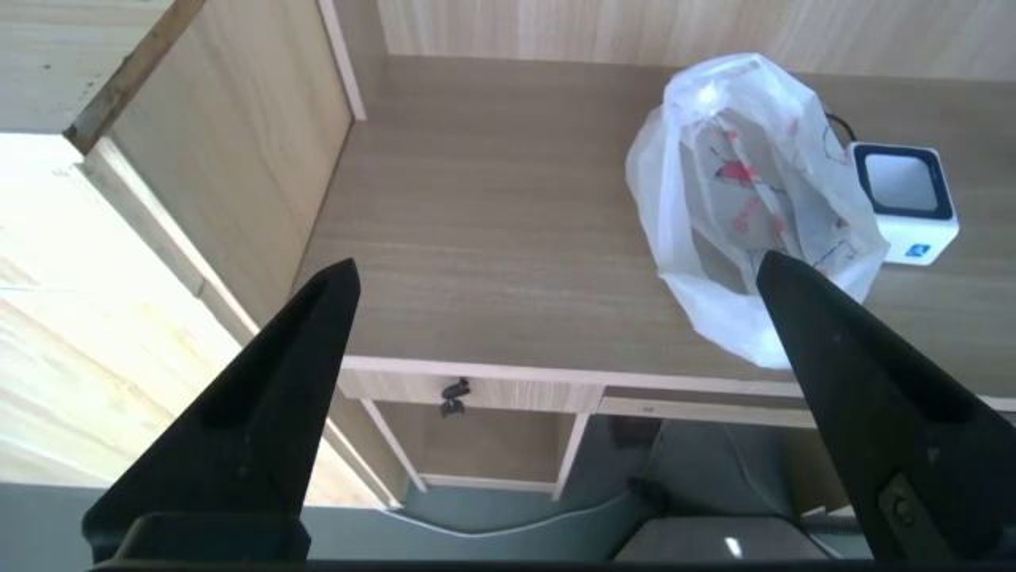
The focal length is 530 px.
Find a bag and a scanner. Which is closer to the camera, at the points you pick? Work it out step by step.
Bag: pixel (754, 189), depth ~ 57.0 cm
Scanner: pixel (904, 199), depth ~ 50.6 cm
Comparison: 50.6 < 57.0
Closer: scanner
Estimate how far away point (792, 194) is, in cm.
54.1
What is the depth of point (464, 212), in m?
0.565
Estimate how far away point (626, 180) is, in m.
0.547
